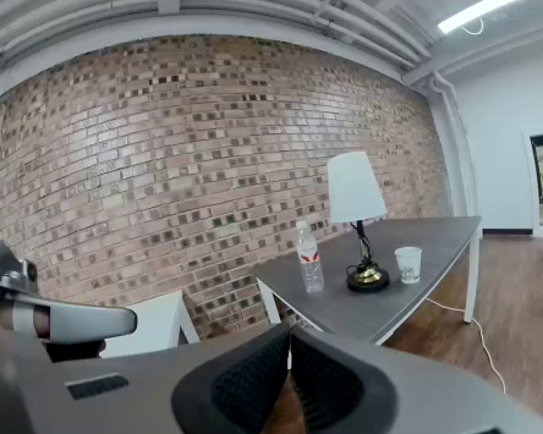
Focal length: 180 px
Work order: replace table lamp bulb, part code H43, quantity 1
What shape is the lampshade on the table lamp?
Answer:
The lampshade is a tapered cone shape with its top cut flat.
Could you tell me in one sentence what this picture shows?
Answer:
A gripper's view of a room with a brick wall, where a lamp, a plastic bottle and a paper cup sit on a dark table.
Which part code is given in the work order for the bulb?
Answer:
Part code H43
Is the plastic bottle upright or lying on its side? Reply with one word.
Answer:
Upright
I need to know which is nearer the camera, the lamp seen at (355,187) or the spot at (272,142). Return JSON.
Answer:
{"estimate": "lamp seen at (355,187)"}
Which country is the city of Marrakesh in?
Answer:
Marrakesh is in Morocco.
